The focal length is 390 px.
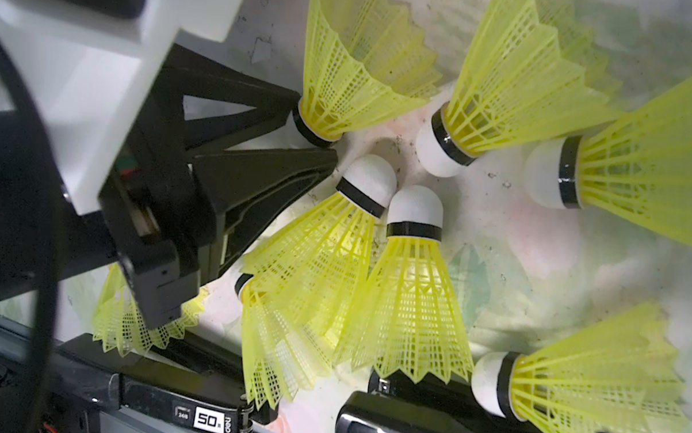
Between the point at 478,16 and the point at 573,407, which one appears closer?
the point at 573,407

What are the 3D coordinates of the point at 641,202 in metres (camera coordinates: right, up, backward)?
(0.105, 0.005, -0.126)

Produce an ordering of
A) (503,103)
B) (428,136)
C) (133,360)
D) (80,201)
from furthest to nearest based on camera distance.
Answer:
(133,360) > (428,136) > (503,103) > (80,201)

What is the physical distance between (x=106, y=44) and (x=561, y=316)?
18.3 centimetres

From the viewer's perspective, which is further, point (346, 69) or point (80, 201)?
point (346, 69)

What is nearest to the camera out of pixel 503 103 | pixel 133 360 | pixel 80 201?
pixel 80 201

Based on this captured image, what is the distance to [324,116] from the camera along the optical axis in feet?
0.593

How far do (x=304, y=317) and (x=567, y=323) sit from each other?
12.2cm

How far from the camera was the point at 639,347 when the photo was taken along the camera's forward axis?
0.472ft

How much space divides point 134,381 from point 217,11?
0.234 metres

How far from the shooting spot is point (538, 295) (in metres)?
0.169

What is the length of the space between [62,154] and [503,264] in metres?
0.166

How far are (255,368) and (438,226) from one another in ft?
0.363

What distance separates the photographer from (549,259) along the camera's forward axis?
16.5cm

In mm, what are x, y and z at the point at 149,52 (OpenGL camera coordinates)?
(-44, 35, -98)

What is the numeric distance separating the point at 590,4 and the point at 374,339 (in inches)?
6.27

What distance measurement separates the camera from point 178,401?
9.73 inches

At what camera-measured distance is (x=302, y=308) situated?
0.615 feet

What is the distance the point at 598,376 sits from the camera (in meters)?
0.141

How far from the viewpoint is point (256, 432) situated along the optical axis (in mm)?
280

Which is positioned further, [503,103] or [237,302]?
[237,302]

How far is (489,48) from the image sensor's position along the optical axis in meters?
0.147

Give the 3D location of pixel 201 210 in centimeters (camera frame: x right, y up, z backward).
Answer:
(-4.9, 0.2, -14.5)
